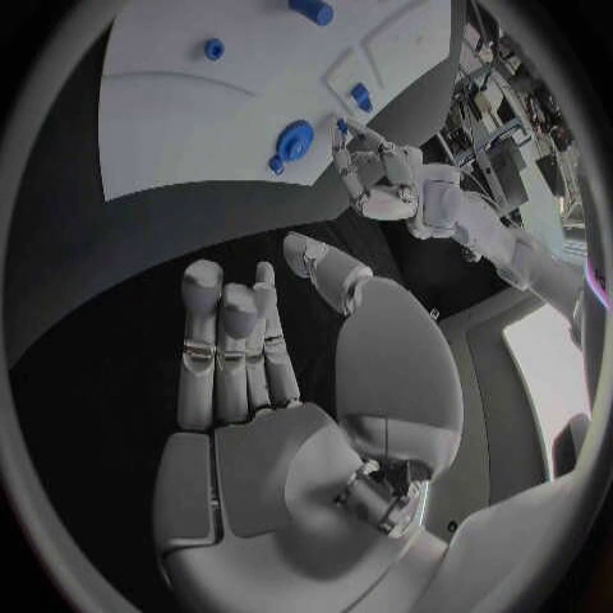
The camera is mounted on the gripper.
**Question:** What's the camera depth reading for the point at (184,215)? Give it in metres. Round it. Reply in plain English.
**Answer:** The camera sees the point at (184,215) at a depth of 0.22 metres.

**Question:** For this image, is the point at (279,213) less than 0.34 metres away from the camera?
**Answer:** No.

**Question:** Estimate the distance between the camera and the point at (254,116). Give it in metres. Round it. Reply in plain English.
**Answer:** The distance between the lens and the point at (254,116) is 0.15 metres.

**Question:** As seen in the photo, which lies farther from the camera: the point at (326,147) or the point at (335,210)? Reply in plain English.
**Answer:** Of the two, the point at (326,147) and the point at (335,210), the farther is the point at (335,210).

